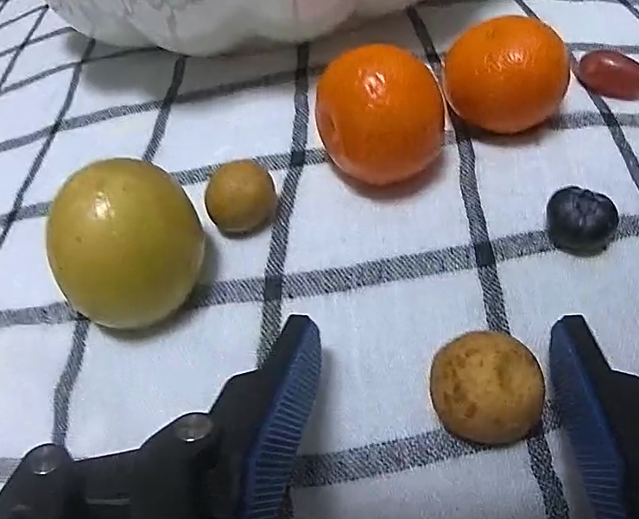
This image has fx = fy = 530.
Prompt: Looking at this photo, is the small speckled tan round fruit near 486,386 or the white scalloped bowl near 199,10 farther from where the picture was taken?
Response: white scalloped bowl

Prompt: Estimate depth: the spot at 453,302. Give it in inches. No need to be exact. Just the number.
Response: 6

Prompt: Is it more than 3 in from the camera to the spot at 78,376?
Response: Yes.

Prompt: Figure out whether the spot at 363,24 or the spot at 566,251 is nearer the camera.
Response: spot at 566,251

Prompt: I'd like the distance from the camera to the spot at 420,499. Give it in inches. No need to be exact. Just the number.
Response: 4

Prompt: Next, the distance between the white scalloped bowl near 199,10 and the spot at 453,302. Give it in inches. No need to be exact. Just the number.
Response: 5

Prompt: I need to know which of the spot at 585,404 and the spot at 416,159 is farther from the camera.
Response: spot at 416,159

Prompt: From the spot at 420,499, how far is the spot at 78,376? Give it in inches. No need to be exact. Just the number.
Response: 4

